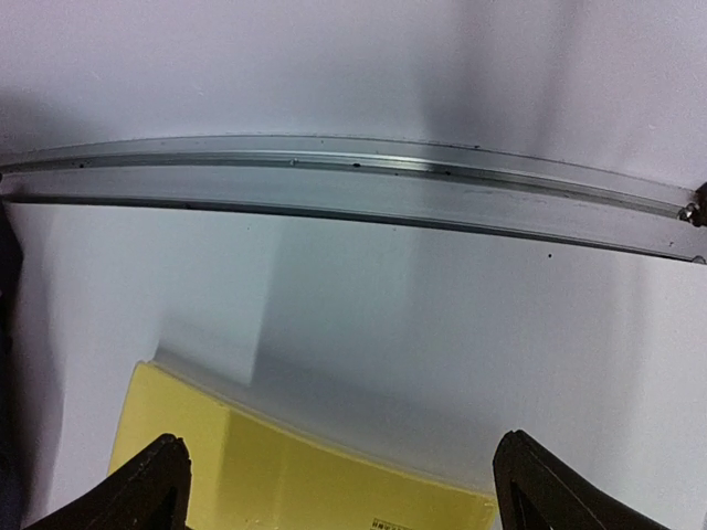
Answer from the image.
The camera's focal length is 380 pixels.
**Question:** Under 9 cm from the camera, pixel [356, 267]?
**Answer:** nope

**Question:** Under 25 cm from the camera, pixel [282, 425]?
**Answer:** yep

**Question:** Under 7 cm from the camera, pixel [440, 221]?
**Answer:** nope

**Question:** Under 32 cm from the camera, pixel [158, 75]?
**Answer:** yep

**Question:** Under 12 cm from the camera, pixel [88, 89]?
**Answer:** nope

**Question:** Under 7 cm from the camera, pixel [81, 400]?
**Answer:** nope

